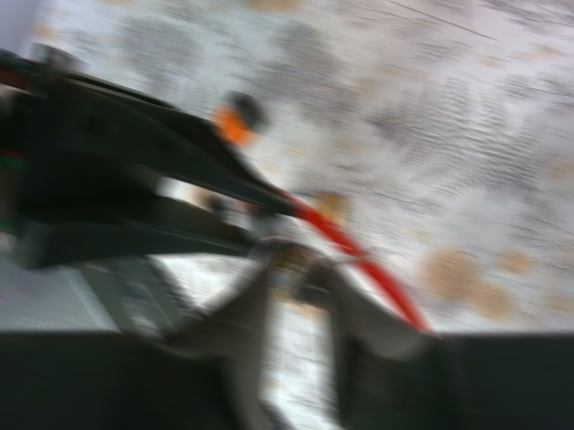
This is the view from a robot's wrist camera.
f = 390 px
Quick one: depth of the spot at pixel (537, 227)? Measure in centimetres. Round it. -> 31 centimeters.
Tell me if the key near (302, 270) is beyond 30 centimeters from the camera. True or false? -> False.
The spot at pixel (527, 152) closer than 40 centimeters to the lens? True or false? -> True.
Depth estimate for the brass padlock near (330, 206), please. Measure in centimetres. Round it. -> 38 centimeters.
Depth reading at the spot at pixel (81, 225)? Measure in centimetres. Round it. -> 15 centimeters.
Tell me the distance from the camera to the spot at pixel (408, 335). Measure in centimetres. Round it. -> 7 centimeters.
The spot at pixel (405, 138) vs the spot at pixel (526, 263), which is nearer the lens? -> The spot at pixel (526, 263).
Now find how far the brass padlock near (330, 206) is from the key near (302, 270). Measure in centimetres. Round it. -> 23 centimeters.
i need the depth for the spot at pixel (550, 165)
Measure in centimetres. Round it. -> 30 centimeters.
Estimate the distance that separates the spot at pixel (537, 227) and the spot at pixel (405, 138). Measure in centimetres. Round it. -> 13 centimeters.
